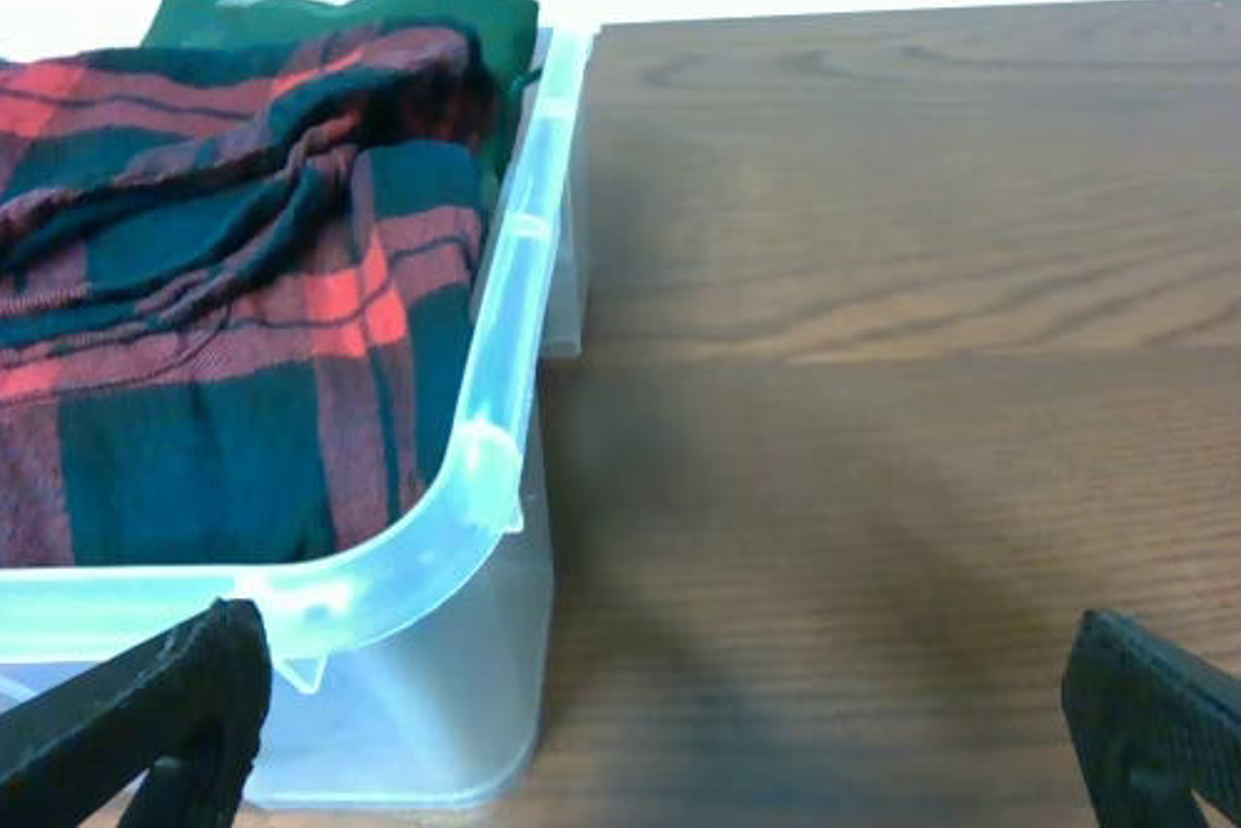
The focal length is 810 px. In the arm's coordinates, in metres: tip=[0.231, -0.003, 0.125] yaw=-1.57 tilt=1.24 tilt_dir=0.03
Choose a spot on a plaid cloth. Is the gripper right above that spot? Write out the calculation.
Plaid cloth: pixel (183, 220)
Where the gripper would land: below the picture
Gap right in the picture ~ -0.114 m
Gap up in the picture ~ 0.116 m
Picture right, in the arm's axes = (cos(yaw), sin(yaw)) = (cos(-1.57), sin(-1.57)) = (0.001, -1.000)
Picture up, in the arm's axes = (-sin(yaw), cos(yaw)) = (1.000, 0.001)
Move = gap right * picture right + gap up * picture up = -0.114 * (0.001, -1.000) + 0.116 * (1.000, 0.001) = (0.116, 0.114) m
Goal = tip + move = (0.231, -0.003) + (0.116, 0.114) = (0.347, 0.111) m
Length of the move = sqrt(0.116**2 + 0.114**2) = 0.163 m
Lined up (within 0.02 m)? 0.163 >= 0.02, so no
